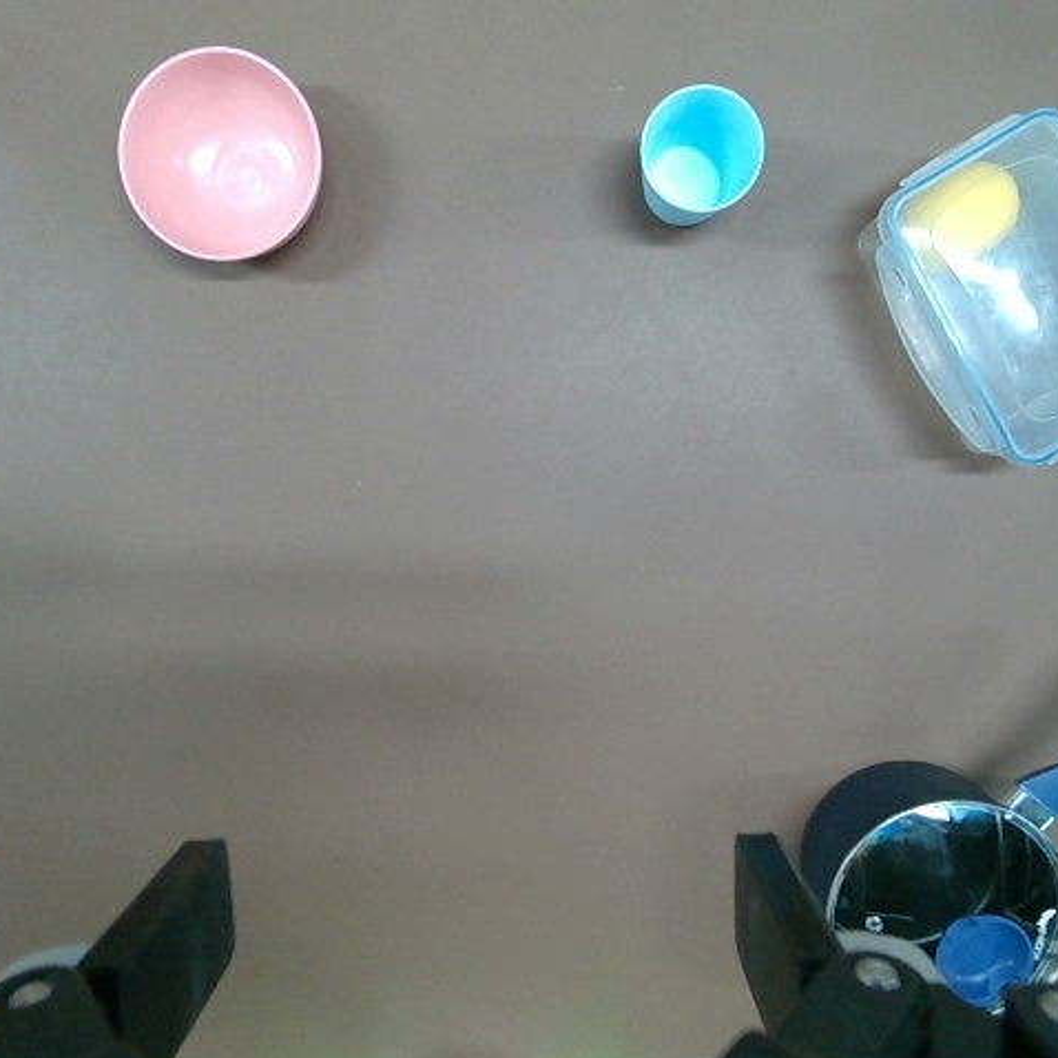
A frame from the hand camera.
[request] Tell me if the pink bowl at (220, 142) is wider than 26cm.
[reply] No.
